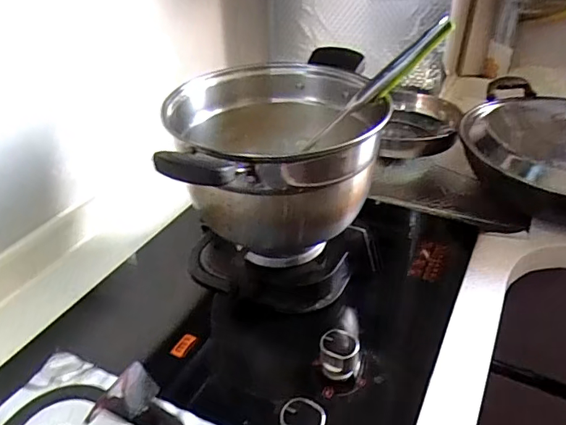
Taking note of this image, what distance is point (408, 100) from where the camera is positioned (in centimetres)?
121.2

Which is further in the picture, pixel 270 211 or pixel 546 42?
pixel 546 42

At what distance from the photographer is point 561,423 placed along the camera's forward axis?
1241 mm

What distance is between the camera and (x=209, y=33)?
56.61 inches

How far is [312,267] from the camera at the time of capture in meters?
0.718

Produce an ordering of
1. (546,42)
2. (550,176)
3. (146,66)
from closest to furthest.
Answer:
(550,176), (546,42), (146,66)

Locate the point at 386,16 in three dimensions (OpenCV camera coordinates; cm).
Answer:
(24.9, -47.0, 114.5)

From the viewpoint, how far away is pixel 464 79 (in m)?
1.270

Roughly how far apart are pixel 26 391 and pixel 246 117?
477 mm

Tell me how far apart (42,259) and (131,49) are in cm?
92.1

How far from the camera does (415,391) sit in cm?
102.0

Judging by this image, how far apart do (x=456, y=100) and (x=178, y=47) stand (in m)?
0.843

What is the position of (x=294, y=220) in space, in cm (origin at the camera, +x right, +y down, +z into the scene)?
(1.4, 0.9, 58.4)

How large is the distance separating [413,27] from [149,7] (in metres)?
0.655

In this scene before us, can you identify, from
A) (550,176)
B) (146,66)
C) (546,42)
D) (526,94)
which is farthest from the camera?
(146,66)

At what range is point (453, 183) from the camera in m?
1.057

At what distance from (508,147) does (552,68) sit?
0.437 m

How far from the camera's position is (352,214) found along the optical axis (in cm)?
62.8

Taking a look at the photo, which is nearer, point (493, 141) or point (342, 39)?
point (493, 141)

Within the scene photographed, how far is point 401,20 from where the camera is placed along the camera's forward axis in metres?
1.124

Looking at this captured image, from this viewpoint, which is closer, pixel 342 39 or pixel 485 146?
pixel 485 146

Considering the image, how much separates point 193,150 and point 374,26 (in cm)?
85.0

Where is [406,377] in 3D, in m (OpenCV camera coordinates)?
(0.263, 0.352, 1.018)
